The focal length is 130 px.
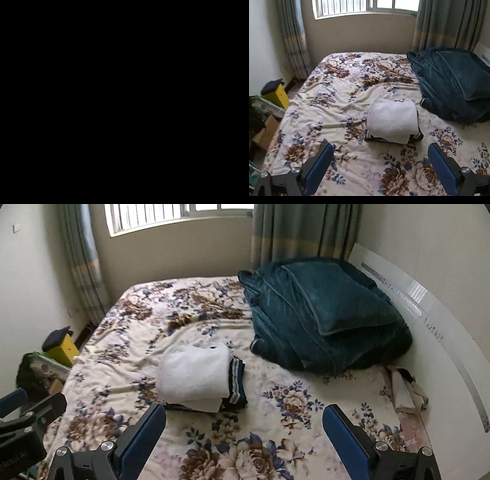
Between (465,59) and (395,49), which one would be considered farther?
(395,49)

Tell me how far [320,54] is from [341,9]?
0.779 m

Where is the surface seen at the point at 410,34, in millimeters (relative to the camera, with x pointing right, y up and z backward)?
(519, 847, -1470)

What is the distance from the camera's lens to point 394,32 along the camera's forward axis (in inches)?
58.66

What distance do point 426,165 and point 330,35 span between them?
1883 mm

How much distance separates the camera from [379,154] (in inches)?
24.18

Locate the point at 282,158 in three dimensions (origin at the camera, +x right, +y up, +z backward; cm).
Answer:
(-54.4, -35.0, -57.2)

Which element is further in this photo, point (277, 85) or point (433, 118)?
point (277, 85)

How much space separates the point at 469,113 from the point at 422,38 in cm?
111.3

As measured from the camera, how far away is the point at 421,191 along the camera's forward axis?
0.442 meters

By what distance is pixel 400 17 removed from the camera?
4.364 feet

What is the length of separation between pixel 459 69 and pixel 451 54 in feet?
0.901

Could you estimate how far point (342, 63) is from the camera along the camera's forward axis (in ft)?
4.355

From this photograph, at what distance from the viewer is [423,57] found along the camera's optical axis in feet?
3.674

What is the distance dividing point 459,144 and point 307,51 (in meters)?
2.137

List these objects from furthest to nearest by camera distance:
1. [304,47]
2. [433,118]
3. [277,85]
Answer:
[304,47], [277,85], [433,118]

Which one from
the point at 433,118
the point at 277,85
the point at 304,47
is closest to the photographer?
the point at 433,118

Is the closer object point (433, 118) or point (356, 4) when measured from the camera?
point (433, 118)

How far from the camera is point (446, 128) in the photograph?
0.706 metres

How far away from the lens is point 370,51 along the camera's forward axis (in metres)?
1.737

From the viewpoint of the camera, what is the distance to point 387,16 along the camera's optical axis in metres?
1.356

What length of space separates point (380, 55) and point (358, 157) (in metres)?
1.136

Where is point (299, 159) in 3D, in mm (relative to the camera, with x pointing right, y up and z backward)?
(-408, -338, -578)
